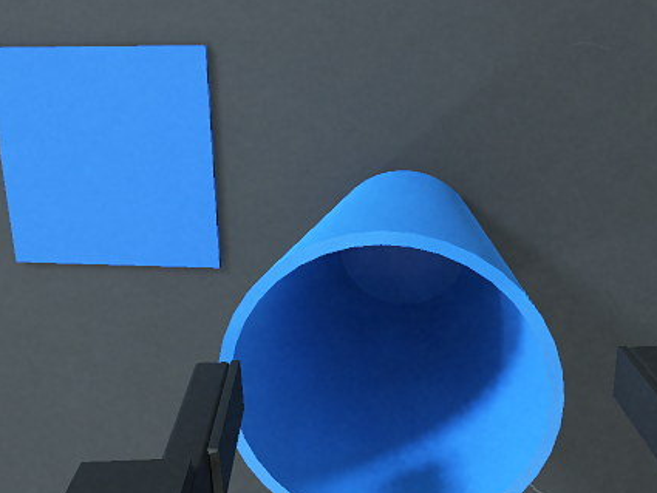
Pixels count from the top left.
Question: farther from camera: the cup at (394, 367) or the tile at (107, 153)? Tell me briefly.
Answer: Farther: the tile

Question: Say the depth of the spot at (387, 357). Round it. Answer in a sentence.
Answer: The camera is 9 in from the spot at (387, 357).

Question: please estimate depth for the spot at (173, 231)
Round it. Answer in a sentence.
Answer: The depth is 10 in.

